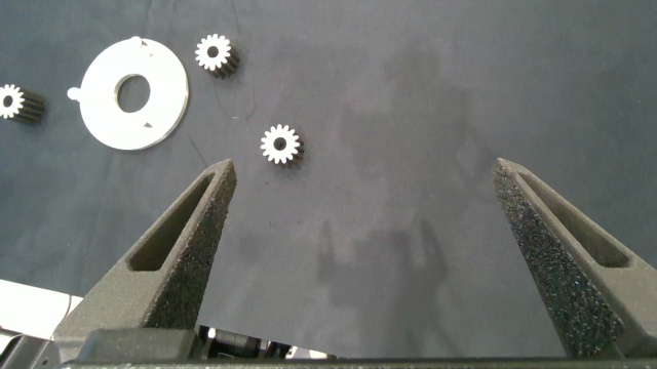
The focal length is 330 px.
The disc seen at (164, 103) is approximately 13.9 centimetres in width.
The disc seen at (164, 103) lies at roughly 39.2 centimetres from the camera.
